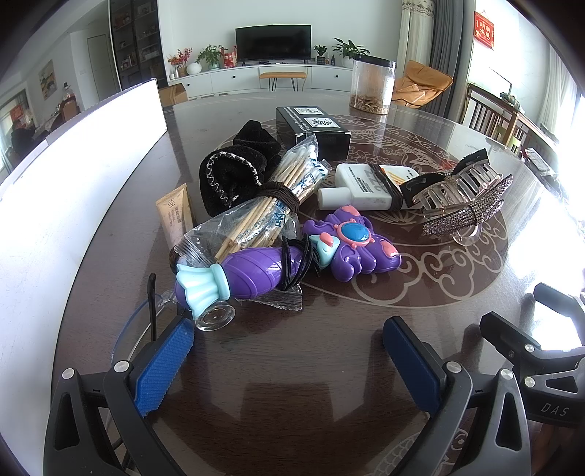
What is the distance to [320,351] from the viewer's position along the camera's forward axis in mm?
110

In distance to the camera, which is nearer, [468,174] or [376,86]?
[468,174]

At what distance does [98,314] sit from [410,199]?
247 mm

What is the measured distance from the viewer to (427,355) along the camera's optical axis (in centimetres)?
7.1

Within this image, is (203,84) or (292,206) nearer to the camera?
(292,206)

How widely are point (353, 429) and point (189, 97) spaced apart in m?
3.205

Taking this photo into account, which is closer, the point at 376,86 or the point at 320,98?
the point at 376,86

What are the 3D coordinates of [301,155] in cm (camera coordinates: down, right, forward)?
(-7.8, 1.2, 16.4)

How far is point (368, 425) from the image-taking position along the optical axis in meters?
0.084

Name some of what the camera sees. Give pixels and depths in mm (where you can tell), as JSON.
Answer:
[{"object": "beige tube", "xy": [176, 216], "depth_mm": 154}, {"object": "white bottle", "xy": [358, 187], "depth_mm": 164}, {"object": "black box", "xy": [314, 128], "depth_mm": 197}, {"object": "long white bin wall", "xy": [66, 176]}, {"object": "black scrunchie", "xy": [234, 172], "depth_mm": 129}, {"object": "purple toy wand", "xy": [253, 272], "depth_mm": 97}]

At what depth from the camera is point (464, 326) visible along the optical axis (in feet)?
0.367

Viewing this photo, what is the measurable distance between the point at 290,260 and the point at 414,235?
11.4cm

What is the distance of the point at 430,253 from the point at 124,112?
352mm

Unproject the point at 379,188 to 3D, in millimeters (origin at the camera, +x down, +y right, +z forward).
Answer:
(-55, 76, 168)

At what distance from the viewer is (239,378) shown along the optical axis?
0.102 metres

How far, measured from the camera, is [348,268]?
4.54 inches

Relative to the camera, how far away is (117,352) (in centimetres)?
10.4

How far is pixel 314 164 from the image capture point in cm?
16.4
